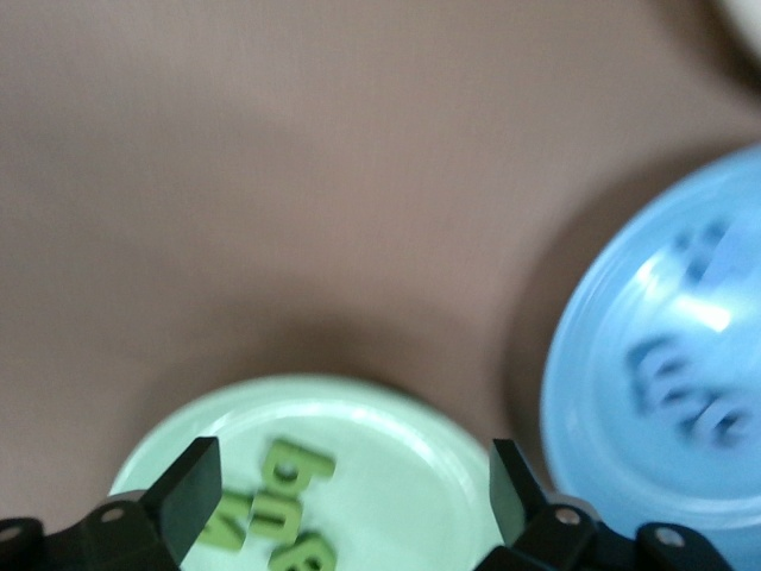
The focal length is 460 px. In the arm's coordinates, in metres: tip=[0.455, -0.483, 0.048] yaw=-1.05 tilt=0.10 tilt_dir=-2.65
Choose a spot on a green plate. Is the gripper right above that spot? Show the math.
Green plate: at (394, 440)
Going straight down, the gripper lands at: (361, 410)
Error right in the picture ≈ 0.014 m
Error up in the picture ≈ -0.016 m
Picture right, in the arm's axes = (cos(yaw), sin(yaw)) = (cos(-1.05), sin(-1.05)) = (0.498, -0.867)
Picture up, in the arm's axes = (-sin(yaw), cos(yaw)) = (0.867, 0.498)
Move = error right × picture right + error up × picture up = 0.014 × (0.498, -0.867) + (-0.016) × (0.867, 0.498) = (-0.007, -0.020) m
New position = tip + move = (0.455, -0.483) + (-0.007, -0.020) = (0.448, -0.503) m
Distance to move = √((-0.007)² + (-0.020)²) = 0.021 m
Lined up (within 0.02 m)? 0.021 ≥ 0.02, so no
